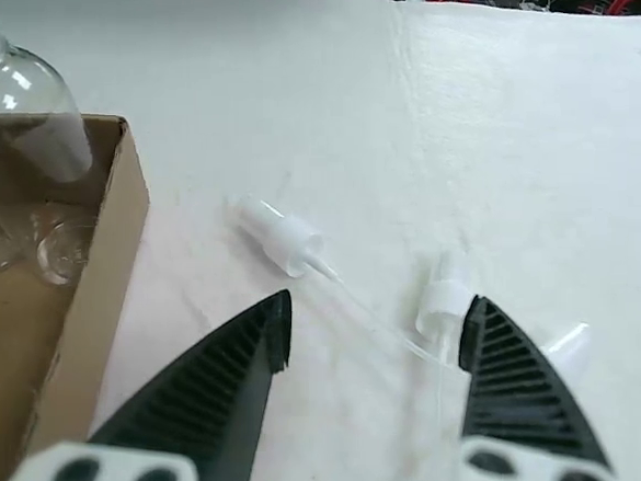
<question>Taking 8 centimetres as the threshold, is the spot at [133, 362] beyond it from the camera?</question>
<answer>Yes.</answer>
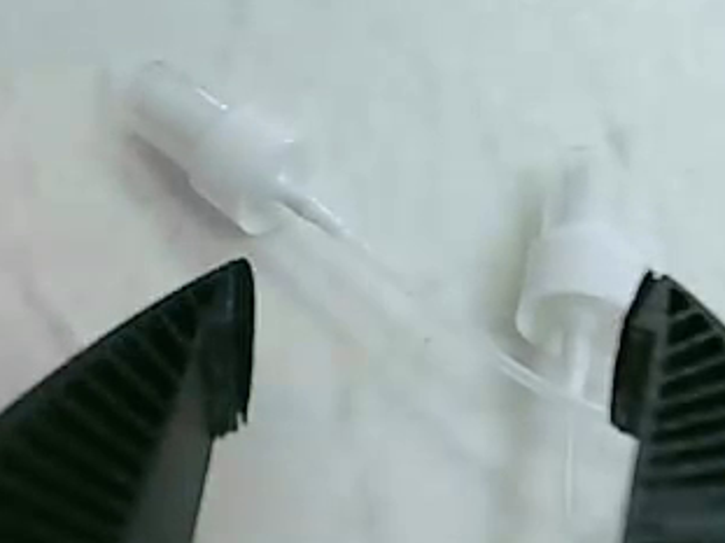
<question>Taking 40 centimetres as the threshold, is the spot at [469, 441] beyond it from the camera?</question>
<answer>No.</answer>
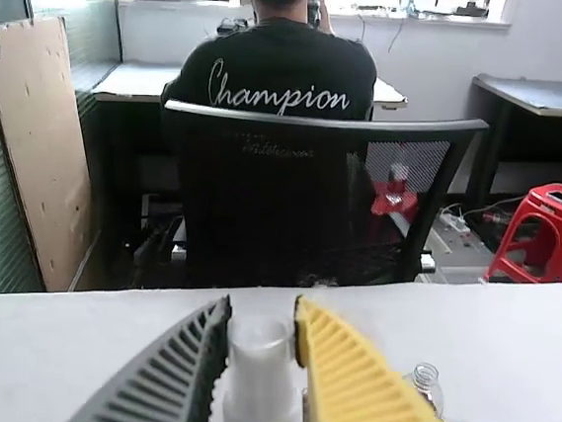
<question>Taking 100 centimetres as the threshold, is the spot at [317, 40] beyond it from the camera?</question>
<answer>No.</answer>
